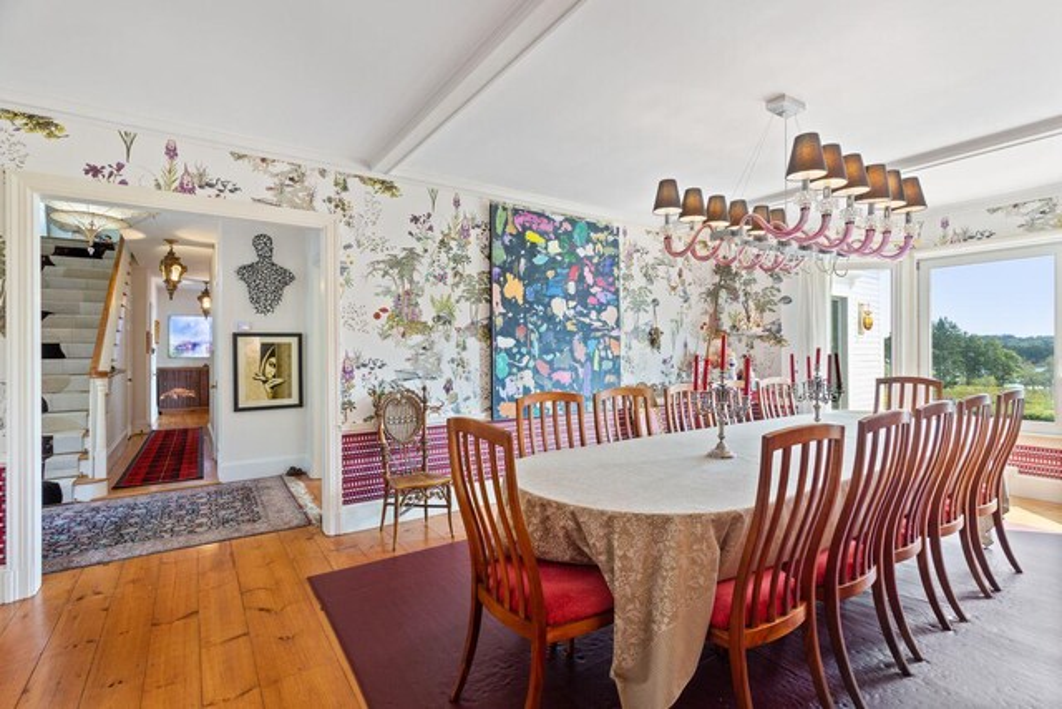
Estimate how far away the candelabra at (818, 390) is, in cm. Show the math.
Opposite edges: (817, 363), (817, 422)
Actual size ≈ 33.2 cm
Size in pixels = 422 − 363 = 59 px
Focal length ≈ 530 px
Depth = focal length × actual size ÷ size in pixels = 530 × 33.2 ÷ 59 = 298.2 cm
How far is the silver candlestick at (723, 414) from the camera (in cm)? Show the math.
Opposite edges: (720, 370), (717, 460)
Actual size ≈ 40.1 cm
Size in pixels = √((720 − 717)² + (460 − 370)²) = 90 px
Depth = focal length × actual size ÷ size in pixels = 530 × 40.1 ÷ 90 = 236.1 cm
